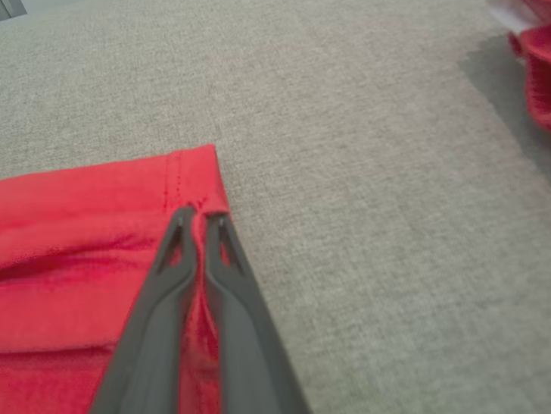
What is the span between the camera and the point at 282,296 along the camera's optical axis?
0.379ft

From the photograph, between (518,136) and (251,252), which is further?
(518,136)

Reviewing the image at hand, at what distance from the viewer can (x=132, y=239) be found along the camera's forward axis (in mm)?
114

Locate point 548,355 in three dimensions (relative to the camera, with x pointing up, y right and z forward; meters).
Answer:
(-0.039, 0.071, 0.111)

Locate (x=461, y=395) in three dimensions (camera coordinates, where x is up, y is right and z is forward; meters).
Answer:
(-0.048, 0.047, 0.105)

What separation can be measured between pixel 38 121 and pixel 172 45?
85mm

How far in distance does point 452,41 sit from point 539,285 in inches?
4.97

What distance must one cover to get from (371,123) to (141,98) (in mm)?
105

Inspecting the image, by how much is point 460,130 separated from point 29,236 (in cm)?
16.4

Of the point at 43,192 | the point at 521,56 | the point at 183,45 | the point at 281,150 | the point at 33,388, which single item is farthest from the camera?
the point at 183,45

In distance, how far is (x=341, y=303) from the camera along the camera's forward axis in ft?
0.379

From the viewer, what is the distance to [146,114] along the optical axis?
0.539 feet

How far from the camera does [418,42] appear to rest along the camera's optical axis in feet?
0.638

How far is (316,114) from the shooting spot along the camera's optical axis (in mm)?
162

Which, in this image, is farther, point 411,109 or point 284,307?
point 411,109

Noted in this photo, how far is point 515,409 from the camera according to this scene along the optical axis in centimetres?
10.4

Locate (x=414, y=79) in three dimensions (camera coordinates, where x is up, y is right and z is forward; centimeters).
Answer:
(5.7, 6.0, 17.7)

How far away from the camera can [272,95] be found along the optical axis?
0.558 feet

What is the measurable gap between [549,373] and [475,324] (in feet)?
0.064

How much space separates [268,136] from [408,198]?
0.057m

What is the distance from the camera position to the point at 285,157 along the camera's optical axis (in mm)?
148

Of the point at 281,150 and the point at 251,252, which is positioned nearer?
the point at 251,252

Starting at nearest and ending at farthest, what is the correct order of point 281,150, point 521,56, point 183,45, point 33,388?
point 33,388 < point 281,150 < point 521,56 < point 183,45
